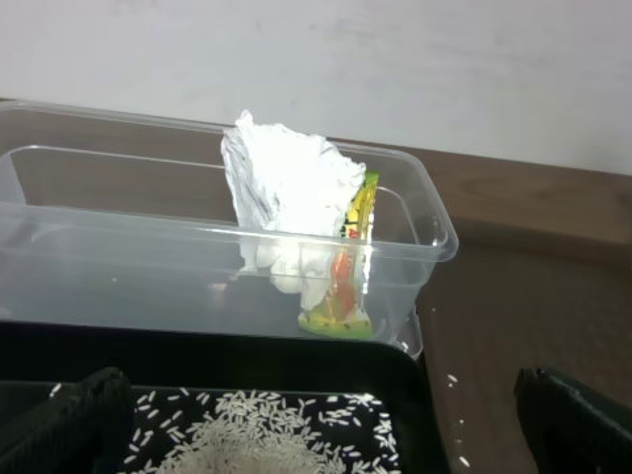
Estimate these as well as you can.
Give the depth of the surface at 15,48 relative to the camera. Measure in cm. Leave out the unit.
52.6
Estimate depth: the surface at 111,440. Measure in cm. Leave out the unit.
9.1
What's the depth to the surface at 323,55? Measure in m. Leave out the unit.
0.542
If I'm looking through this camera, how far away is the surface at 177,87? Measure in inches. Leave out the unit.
22.0
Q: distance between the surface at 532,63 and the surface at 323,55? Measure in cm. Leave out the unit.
27.7
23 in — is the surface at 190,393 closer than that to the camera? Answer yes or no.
yes
